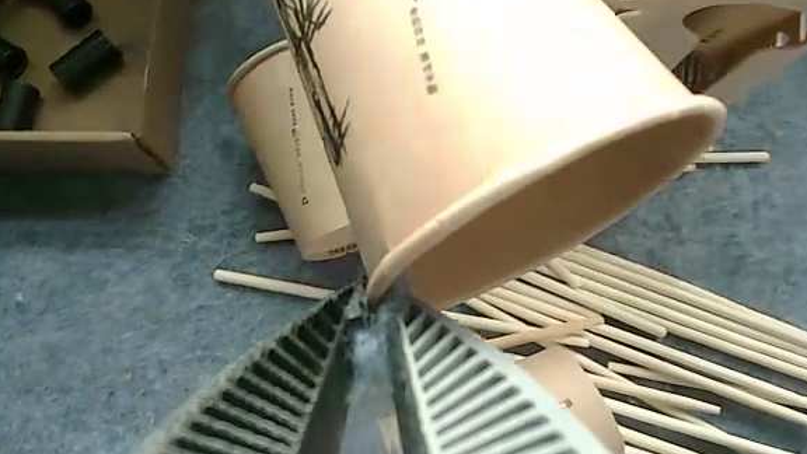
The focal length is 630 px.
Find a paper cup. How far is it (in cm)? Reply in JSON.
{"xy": [268, 95], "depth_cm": 28.4}
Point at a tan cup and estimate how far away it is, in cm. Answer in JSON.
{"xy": [498, 119], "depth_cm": 10.3}
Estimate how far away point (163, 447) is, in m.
0.086
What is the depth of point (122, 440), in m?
0.311
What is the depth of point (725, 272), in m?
0.331
